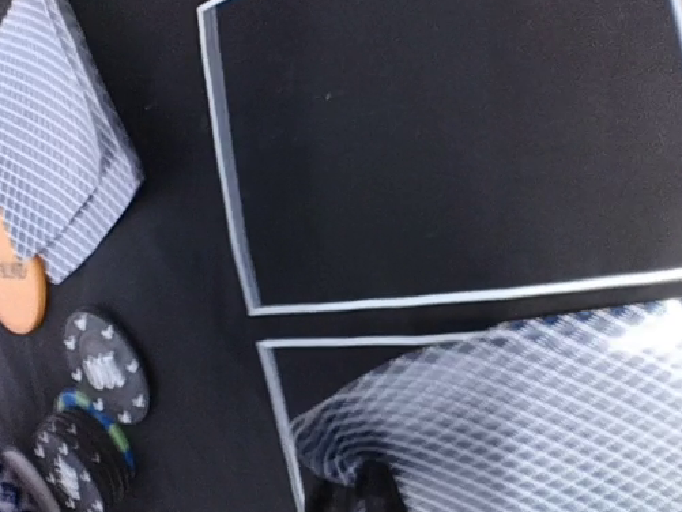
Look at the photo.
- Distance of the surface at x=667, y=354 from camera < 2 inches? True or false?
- False
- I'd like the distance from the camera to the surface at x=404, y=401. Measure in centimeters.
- 9.0 centimeters
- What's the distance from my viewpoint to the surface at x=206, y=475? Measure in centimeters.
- 12.2 centimeters
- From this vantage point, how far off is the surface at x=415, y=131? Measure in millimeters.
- 79 millimeters
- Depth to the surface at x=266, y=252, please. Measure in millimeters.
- 96 millimeters
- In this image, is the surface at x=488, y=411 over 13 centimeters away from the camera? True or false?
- False
